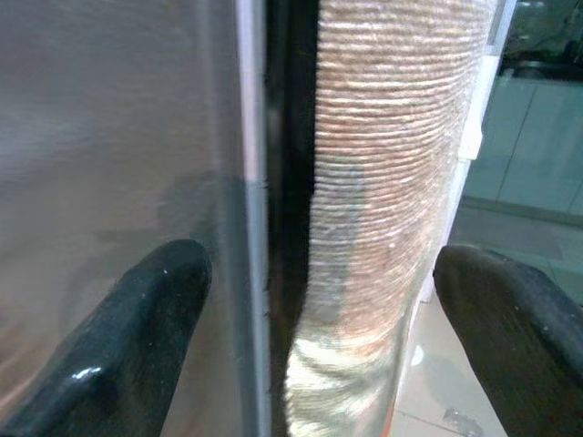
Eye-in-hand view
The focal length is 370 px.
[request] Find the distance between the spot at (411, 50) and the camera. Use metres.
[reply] Approximately 0.070 metres
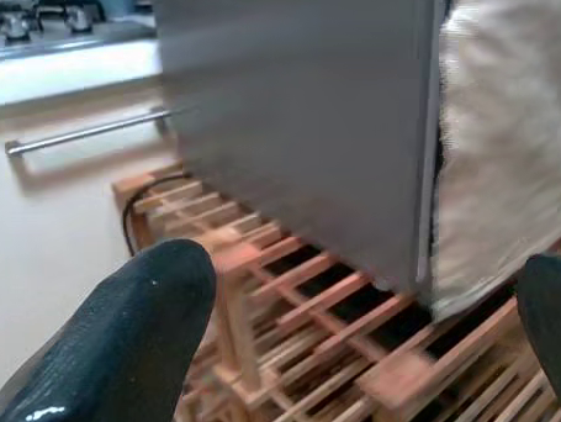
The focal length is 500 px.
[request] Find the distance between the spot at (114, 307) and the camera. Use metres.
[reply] Approximately 0.072 metres
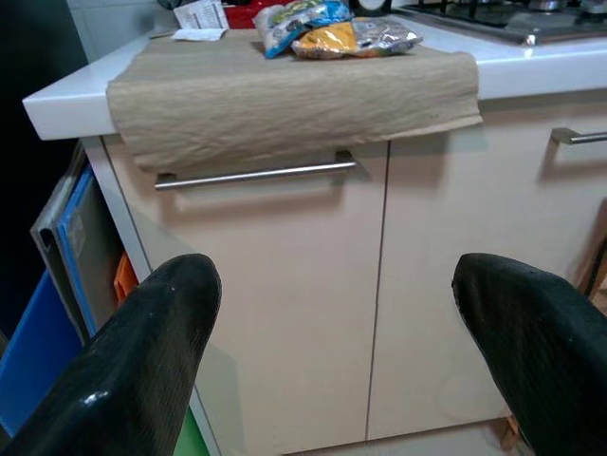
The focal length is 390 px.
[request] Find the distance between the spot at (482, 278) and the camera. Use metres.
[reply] Approximately 0.090 metres
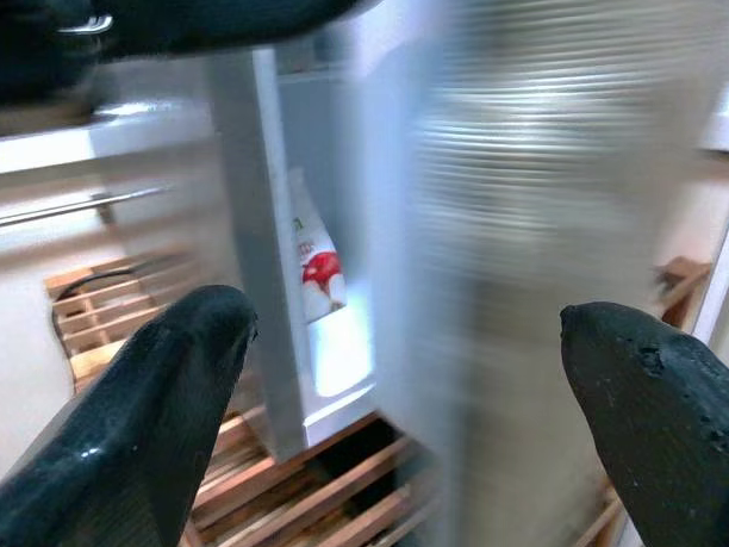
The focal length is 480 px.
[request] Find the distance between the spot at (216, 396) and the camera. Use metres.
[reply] Approximately 0.082 metres
